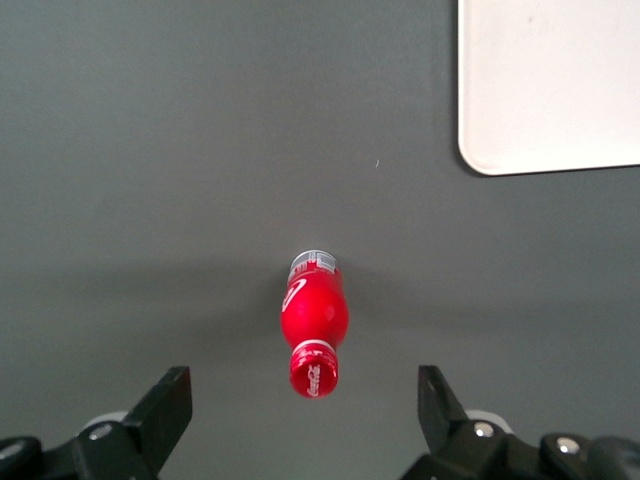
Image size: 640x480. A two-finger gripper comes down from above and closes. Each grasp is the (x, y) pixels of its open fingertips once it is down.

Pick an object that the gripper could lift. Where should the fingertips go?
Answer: [[275, 351], [353, 350]]

